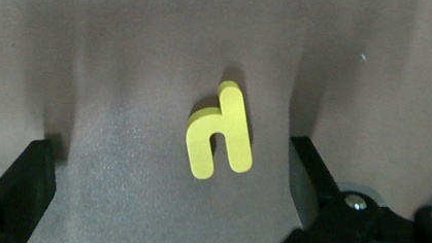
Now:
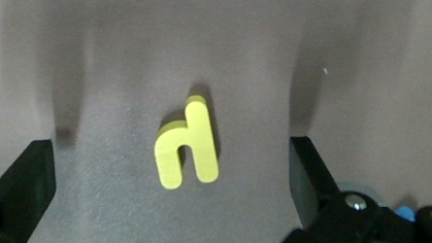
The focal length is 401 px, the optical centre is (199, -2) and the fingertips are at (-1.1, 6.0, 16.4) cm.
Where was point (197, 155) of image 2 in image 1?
[230, 143]
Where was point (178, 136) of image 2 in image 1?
[212, 123]
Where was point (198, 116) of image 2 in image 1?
[233, 102]
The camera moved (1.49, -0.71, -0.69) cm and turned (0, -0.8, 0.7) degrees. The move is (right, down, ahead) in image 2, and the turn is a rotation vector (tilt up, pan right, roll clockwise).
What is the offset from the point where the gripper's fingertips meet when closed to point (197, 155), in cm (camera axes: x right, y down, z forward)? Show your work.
Same point in image 1: (230, 143)
Lens distortion: small
With the camera's turn undone = (230, 143) rotated by (0, 0.8, -0.7) degrees = (237, 143)
Disparity in x = 237 - 197 = 40 px
Pixels from centre = 237 - 199 = 38 px
Depth = (focal length × move right - pixels from centre × move ahead) / disparity = (401 × 1.49 - 38 × (-0.69)) / 40 = (597.49 - (-26.22)) / 40 = 623.71 / 40 = 15.6 cm
Right of the camera = (x - centre x) × depth / focal length = (197 - 199) × 15.6 / 401 = -0.1 cm
Down from the camera = (y - centre y) × depth / focal length = (155 - (-2)) × 15.6 / 401 = 6.1 cm
From the fingertips = (right, down, depth) - fingertips = (-0.1, 6.1, 15.6) - (-1.1, 6.0, 16.4) = (1.0, 0.1, -0.8) cm
Between the fingers? yes
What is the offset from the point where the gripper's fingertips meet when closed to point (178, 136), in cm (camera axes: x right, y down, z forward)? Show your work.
Same point in image 1: (212, 123)
Lens distortion: small
With the camera's turn undone = (212, 123) rotated by (0, 0.8, -0.7) degrees = (219, 123)
Disparity in x = 219 - 178 = 41 px
Pixels from centre = 219 - 199 = 20 px
Depth = (focal length × move right - pixels from centre × move ahead) / disparity = (401 × 1.49 - 20 × (-0.69)) / 41 = (597.49 - (-13.8)) / 41 = 611.29 / 41 = 14.9 cm
Right of the camera = (x - centre x) × depth / focal length = (178 - 199) × 14.9 / 401 = -0.8 cm
Down from the camera = (y - centre y) × depth / focal length = (136 - (-2)) × 14.9 / 401 = 5.1 cm
From the fingertips = (right, down, depth) - fingertips = (-0.8, 5.1, 14.9) - (-1.1, 6.0, 16.4) = (0.3, -0.9, -1.5) cm
Between the fingers? yes
